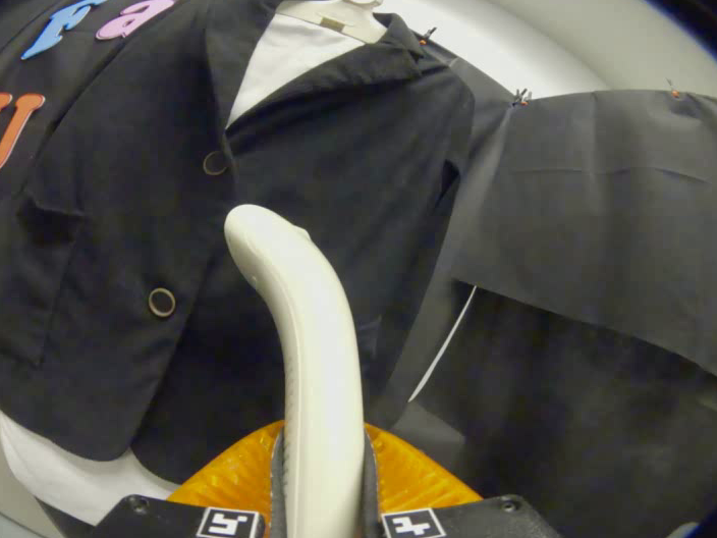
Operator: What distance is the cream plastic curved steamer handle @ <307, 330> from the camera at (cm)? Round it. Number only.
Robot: 12
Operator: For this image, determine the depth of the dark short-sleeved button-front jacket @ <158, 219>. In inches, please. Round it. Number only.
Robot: 8
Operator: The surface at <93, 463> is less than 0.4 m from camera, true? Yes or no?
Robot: Yes.
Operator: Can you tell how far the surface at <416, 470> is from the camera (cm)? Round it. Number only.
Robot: 9
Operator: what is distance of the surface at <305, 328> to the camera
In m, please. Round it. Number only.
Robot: 0.12
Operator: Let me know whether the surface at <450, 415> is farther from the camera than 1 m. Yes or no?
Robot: No.
